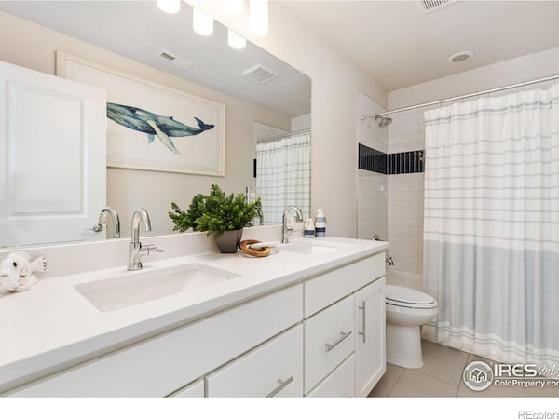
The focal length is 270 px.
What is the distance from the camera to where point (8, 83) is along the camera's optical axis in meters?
0.80

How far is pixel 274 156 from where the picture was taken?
1.66m

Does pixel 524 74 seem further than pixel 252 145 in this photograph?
Yes

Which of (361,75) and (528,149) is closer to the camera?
(528,149)

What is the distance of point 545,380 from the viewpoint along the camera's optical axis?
5.42ft

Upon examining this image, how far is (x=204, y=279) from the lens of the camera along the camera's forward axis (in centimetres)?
100

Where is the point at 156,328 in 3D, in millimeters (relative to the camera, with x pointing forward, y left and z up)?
(559, 253, -245)

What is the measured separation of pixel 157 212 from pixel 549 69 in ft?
9.91

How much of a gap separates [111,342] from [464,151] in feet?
7.60

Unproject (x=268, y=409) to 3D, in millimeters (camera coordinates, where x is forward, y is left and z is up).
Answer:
(639, 25, -472)

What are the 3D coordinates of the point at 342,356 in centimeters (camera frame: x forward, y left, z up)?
(117, -27, -63)

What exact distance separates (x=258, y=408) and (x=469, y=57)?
286 cm

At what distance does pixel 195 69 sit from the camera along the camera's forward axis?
126 centimetres

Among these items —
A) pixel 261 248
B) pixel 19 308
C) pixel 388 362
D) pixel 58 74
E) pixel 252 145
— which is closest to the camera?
pixel 19 308

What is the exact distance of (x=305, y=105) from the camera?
5.95 feet

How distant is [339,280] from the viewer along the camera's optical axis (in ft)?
3.74

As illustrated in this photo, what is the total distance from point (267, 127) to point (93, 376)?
1400 mm

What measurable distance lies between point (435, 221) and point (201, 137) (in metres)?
1.83

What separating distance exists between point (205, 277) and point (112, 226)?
39 cm

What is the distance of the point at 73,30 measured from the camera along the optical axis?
0.93 m

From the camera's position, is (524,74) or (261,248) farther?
(524,74)

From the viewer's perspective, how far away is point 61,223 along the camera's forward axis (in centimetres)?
89

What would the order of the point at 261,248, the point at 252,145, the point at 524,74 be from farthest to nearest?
the point at 524,74 > the point at 252,145 > the point at 261,248
